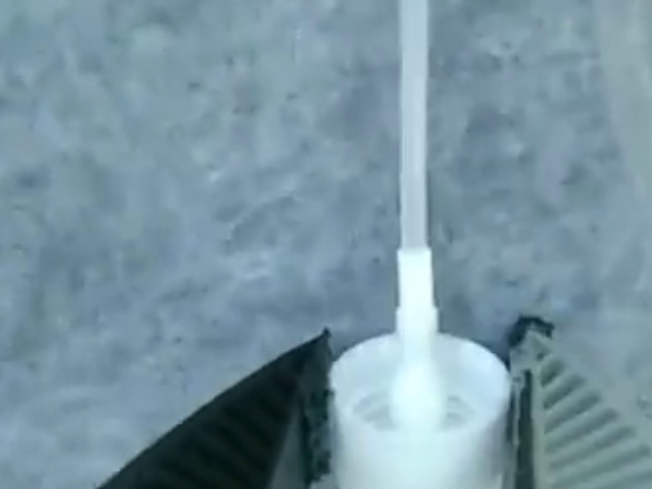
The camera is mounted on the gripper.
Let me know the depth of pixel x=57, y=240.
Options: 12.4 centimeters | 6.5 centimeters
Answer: 12.4 centimeters
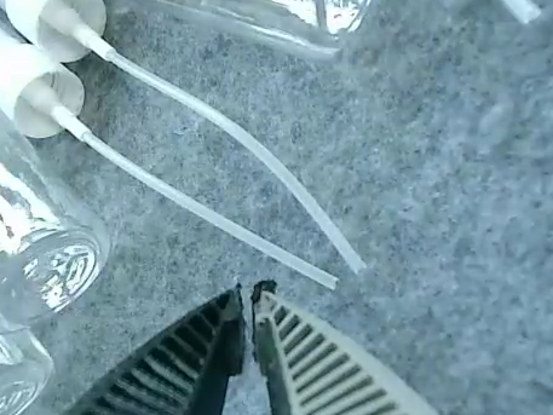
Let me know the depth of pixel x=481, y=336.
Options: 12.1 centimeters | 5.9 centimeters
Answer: 12.1 centimeters
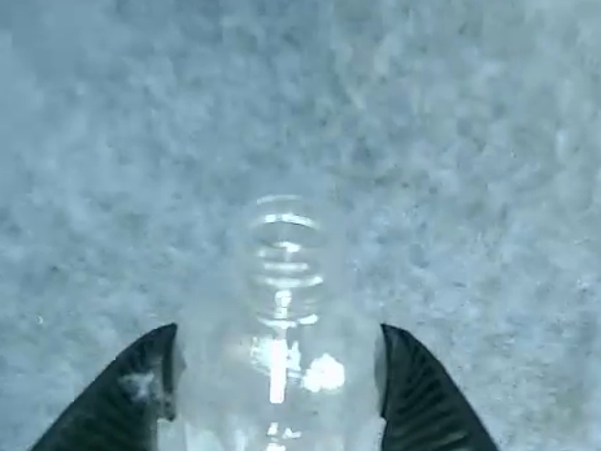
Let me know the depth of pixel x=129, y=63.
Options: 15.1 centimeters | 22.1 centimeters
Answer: 15.1 centimeters
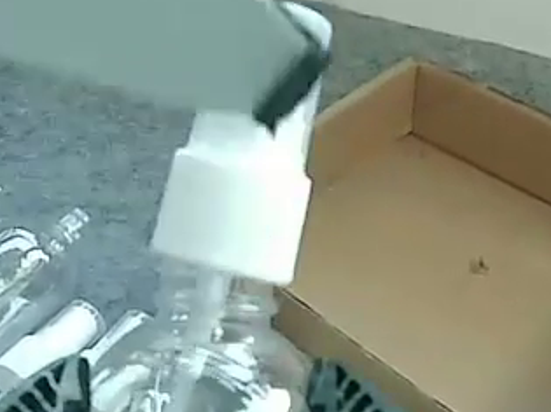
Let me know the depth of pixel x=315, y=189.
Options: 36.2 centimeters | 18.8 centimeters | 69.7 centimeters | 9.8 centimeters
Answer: 36.2 centimeters
